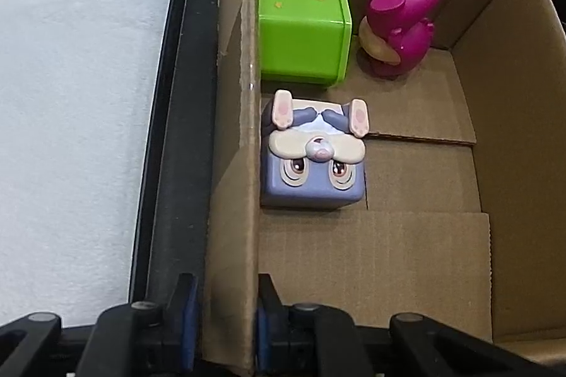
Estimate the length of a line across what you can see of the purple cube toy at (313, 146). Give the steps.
Actual span ≈ 4.5 cm
Endpoints: (311, 208), (316, 100)
Span in pixels = √((316 - 311)² + (208 - 100)²) = 108 px
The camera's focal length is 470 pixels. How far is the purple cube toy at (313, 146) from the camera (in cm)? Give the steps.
Depth = focal length × actual span / span in pixels = 470 × 4.5 / 108 = 19.6 cm
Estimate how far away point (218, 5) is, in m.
0.267
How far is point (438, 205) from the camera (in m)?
0.226
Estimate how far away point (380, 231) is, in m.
0.211
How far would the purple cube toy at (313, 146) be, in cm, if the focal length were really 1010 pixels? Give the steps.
Depth = focal length × actual span / span in pixels = 1010 × 4.5 / 108 = 42.1 cm
